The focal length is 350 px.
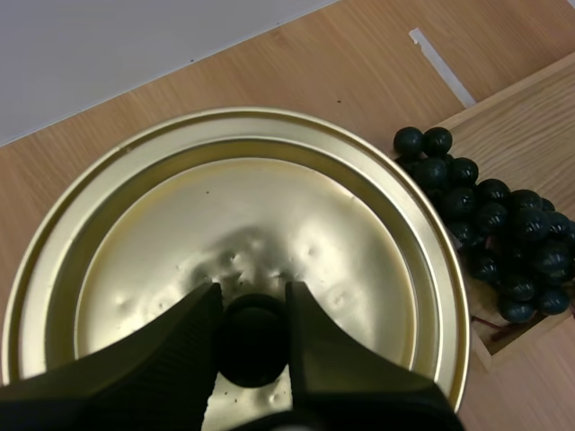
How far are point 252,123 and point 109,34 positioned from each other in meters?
0.223

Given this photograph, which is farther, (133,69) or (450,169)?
(133,69)

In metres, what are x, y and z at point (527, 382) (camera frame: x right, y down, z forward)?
(0.165, 0.119, 0.244)

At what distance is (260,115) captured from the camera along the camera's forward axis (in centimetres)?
15.1

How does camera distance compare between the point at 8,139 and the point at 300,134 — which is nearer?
the point at 300,134

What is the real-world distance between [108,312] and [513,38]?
1.273 feet

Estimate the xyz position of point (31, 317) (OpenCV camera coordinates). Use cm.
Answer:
(-10.0, 3.9, 13.2)

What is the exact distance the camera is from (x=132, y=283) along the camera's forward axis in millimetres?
145

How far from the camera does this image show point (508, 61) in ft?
1.025

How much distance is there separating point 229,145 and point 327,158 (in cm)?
4.3

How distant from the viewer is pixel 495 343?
0.775ft

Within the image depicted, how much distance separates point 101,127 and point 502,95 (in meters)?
0.314

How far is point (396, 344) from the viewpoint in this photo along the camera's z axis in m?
0.151

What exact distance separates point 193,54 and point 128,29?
6.2 centimetres

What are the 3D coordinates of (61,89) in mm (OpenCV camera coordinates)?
(-183, -99, 272)

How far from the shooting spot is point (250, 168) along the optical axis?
0.153 m

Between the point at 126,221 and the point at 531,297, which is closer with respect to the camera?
the point at 126,221

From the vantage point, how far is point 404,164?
0.248 metres

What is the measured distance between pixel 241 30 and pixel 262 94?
61 millimetres

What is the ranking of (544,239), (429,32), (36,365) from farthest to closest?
(429,32)
(544,239)
(36,365)

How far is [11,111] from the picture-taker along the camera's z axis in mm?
263

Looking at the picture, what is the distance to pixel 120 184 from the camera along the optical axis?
5.66 inches

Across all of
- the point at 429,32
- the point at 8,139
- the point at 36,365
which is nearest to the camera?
the point at 36,365
